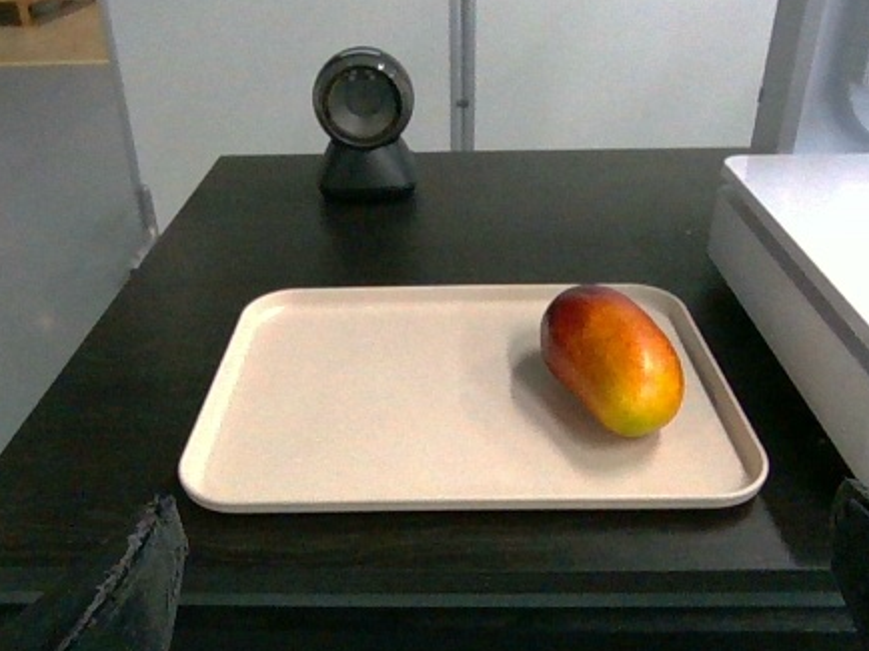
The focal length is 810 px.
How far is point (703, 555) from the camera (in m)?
0.38
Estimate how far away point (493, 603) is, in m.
0.38
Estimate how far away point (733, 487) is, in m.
0.41
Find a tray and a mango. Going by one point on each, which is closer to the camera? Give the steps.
Tray: at (357, 399), depth ≈ 48.9 cm
Mango: at (605, 349), depth ≈ 44.0 cm
Depths: 44.0 < 48.9
Closer to the camera: mango
